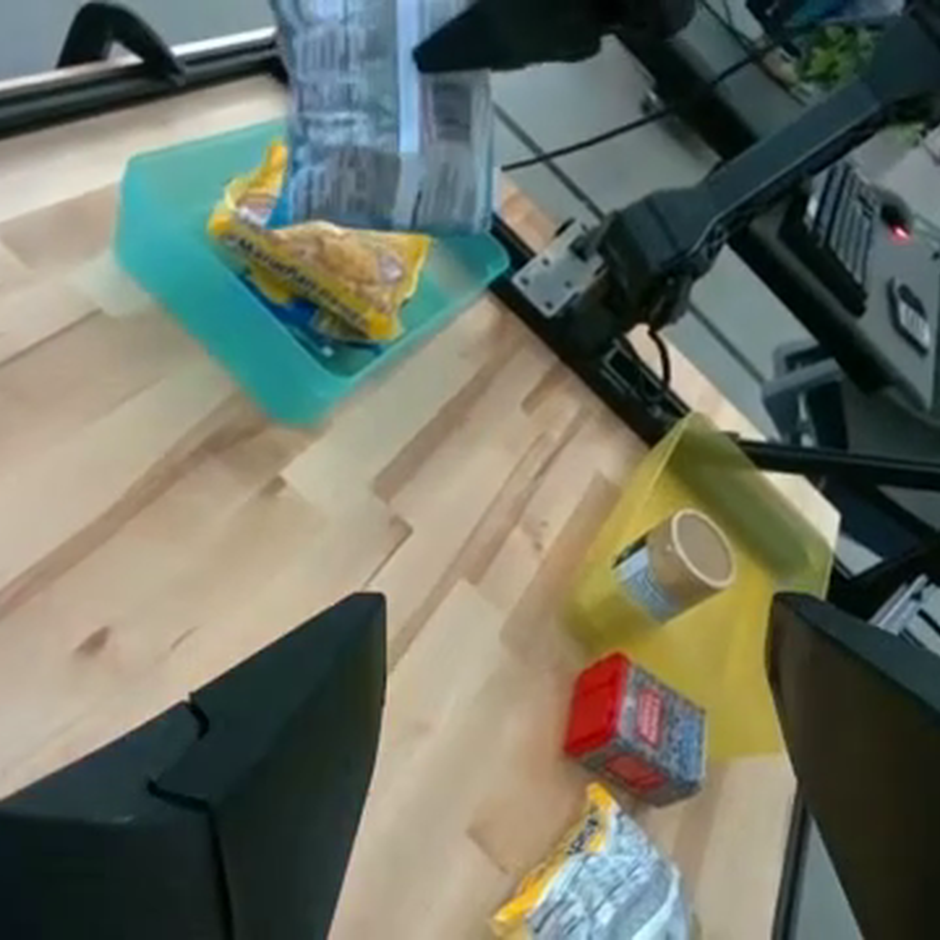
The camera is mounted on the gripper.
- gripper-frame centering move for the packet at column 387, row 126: Left by 2.6 in, up by 2.9 in.
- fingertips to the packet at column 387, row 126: 13.2 in.
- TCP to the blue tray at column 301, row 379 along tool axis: 16.1 in.
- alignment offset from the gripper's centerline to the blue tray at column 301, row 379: Left by 5.4 in, down by 2.5 in.
